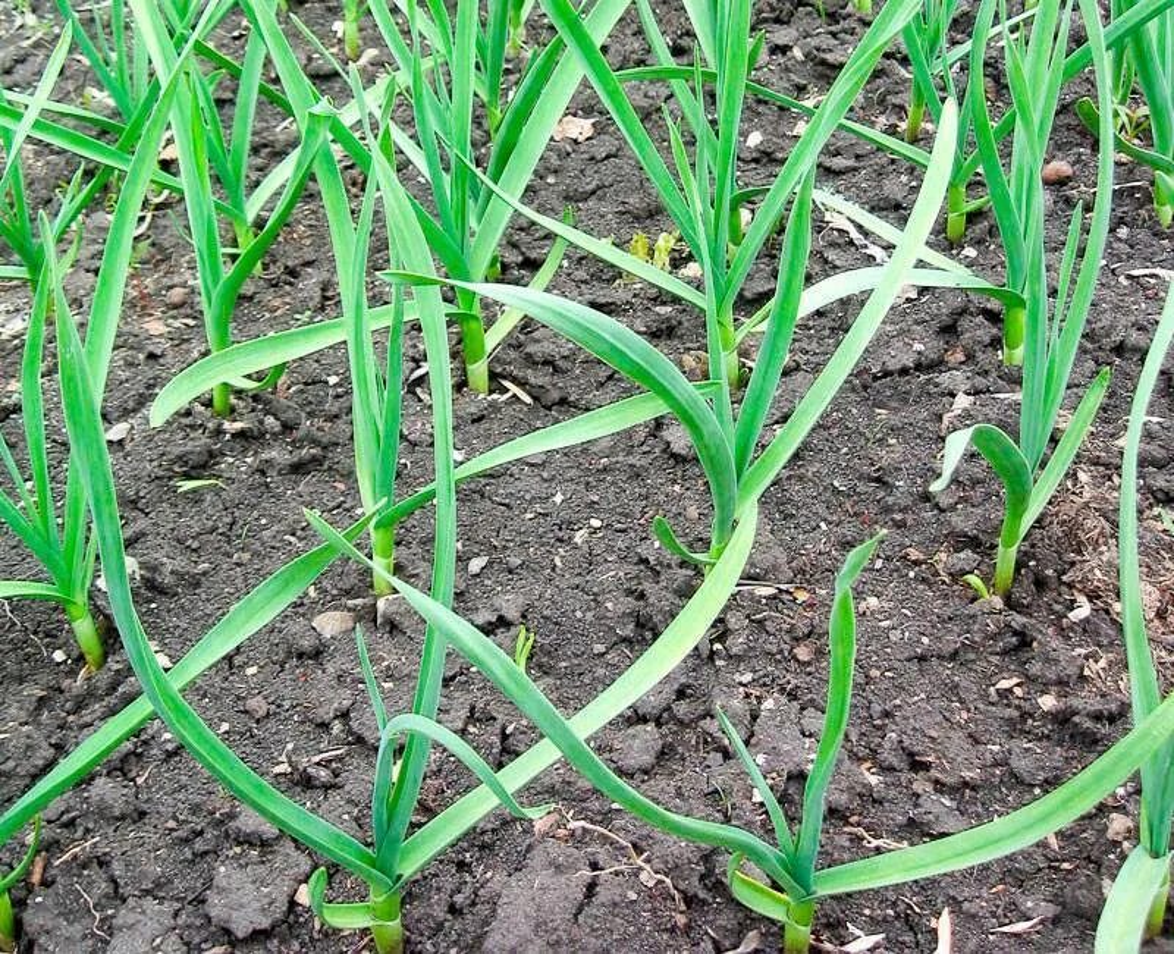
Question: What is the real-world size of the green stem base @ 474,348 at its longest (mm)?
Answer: 47 mm.

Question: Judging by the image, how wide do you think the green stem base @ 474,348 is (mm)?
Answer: 12 mm.

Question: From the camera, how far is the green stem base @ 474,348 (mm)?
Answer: 995 mm.

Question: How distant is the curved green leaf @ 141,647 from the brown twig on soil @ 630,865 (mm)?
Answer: 228 mm.

